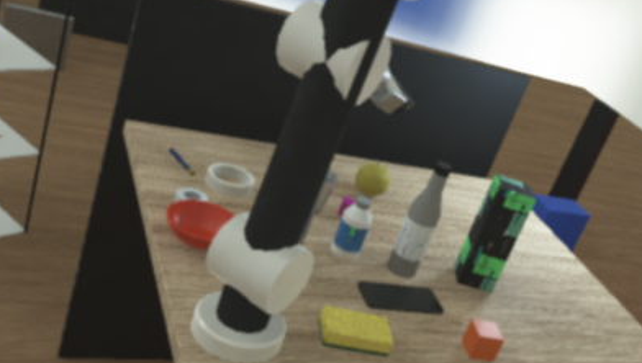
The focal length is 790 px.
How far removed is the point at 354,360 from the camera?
3.980 feet

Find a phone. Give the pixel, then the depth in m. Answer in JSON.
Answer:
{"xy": [400, 298], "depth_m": 1.399}

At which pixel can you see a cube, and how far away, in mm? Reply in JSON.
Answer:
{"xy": [482, 340], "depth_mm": 1295}

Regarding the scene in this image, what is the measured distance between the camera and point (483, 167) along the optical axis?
2.195m

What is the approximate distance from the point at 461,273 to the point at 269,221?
0.578m

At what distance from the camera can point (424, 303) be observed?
1.410 metres

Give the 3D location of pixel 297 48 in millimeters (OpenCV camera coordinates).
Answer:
(-29, -170, 1017)

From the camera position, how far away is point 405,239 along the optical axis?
145.8 centimetres

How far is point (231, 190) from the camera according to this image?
155.6cm

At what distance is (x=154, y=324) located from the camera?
2131mm

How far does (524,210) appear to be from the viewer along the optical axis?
145.5 centimetres

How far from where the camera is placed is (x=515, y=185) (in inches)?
58.14

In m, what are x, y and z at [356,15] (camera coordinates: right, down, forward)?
(0.044, -0.204, 0.971)

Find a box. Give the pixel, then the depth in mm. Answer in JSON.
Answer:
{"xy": [493, 233], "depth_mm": 1479}

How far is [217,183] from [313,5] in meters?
0.603

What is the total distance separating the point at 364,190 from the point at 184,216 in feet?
1.529
